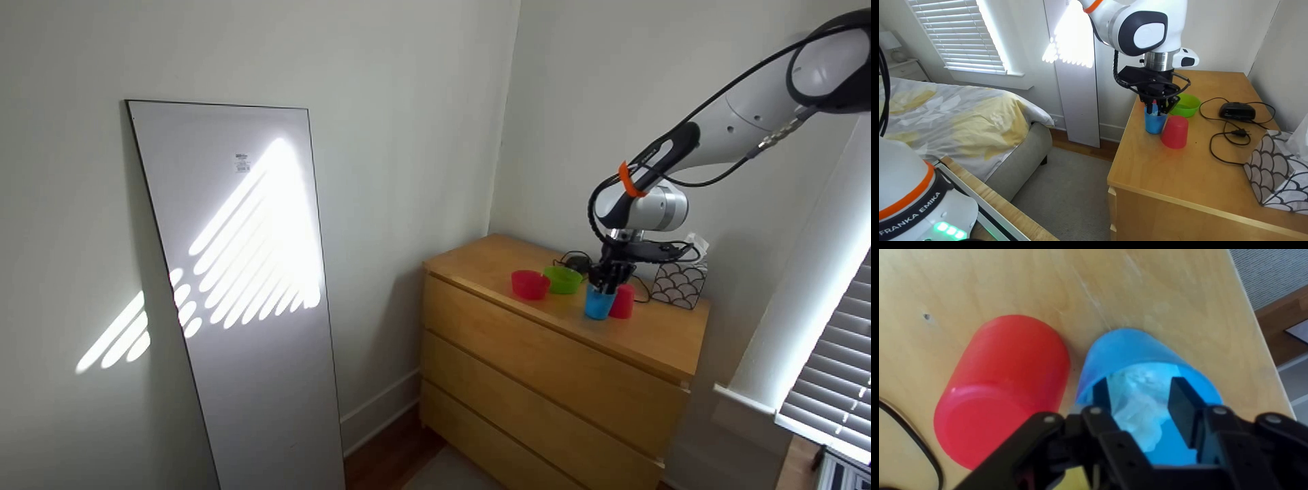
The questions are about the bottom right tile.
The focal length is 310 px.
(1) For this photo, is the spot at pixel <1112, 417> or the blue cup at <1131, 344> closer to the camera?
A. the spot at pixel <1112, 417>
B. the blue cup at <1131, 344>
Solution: A
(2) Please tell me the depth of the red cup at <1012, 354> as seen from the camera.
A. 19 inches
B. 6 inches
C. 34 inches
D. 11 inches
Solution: B
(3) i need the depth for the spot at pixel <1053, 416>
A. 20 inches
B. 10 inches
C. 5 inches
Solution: C
